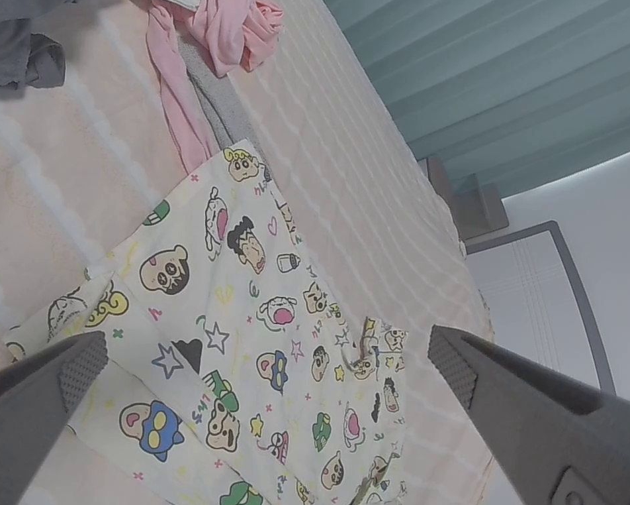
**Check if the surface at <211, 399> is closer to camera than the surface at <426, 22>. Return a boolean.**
true

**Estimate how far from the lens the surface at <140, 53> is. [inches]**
Roughly 11.4 in.

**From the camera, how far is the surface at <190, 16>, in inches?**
I'd estimate 12.3 in.

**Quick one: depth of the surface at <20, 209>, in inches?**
Roughly 7.2 in.

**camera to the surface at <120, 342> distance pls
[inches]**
The surface at <120, 342> sits about 8.9 in away.

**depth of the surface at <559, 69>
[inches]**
I'd estimate 45.2 in.

